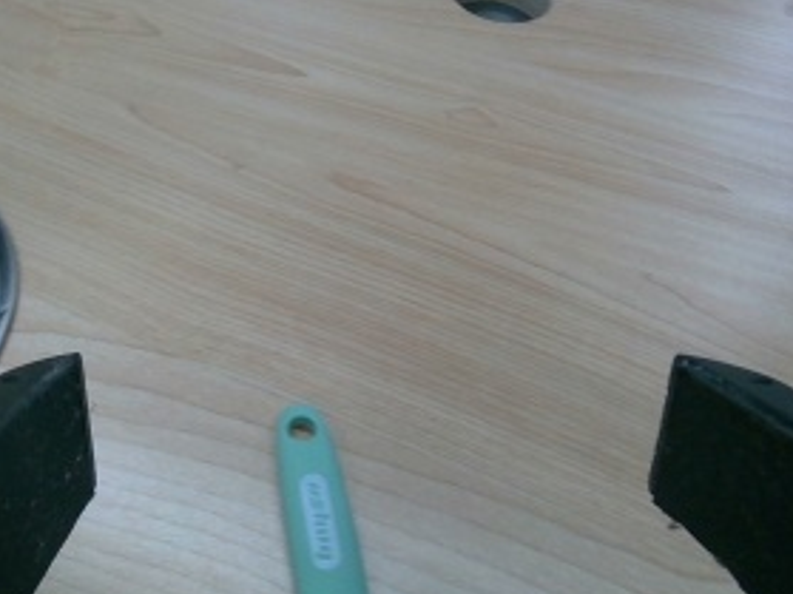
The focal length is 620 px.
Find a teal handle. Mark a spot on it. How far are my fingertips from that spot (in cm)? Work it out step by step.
Where the fingertips would meet: pixel (366, 373), depth ≈ 11.2 cm
Teal handle: pixel (319, 530), depth ≈ 15.2 cm
Ahead = object depth − fingertip depth = 15.2 − 11.2 = 4.0 cm
Right of the fingertips ≈ -0.8 cm
Down from the fingertips ≈ 4.1 cm
Straight-line distance = √(ahead² + right² + down²) = √(4.0² + (-0.8)² + 4.1²) = 5.8 cm
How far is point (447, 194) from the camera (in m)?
0.23
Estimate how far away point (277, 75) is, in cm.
26.6
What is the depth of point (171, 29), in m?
0.28
